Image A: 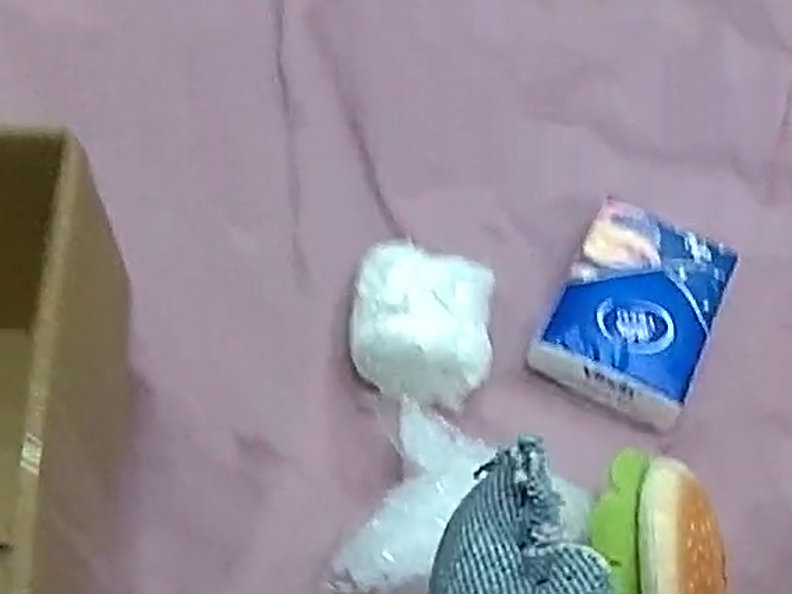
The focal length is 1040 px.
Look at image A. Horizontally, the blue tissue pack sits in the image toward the right.
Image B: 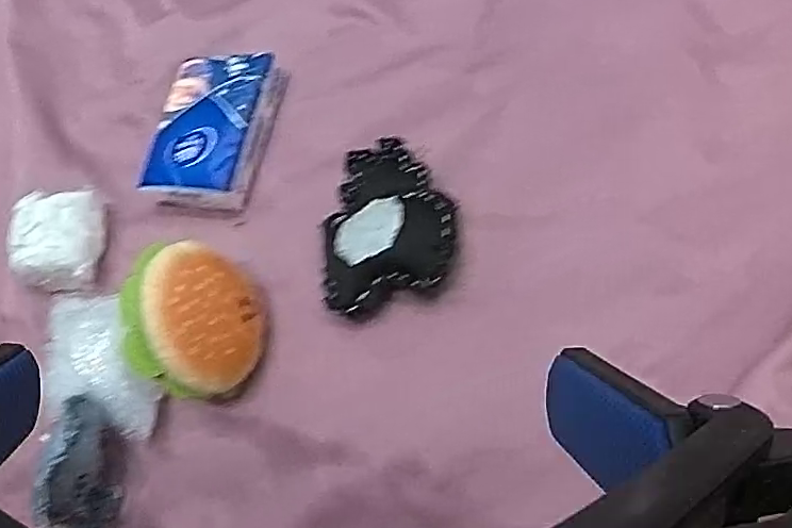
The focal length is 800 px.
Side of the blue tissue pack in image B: left.
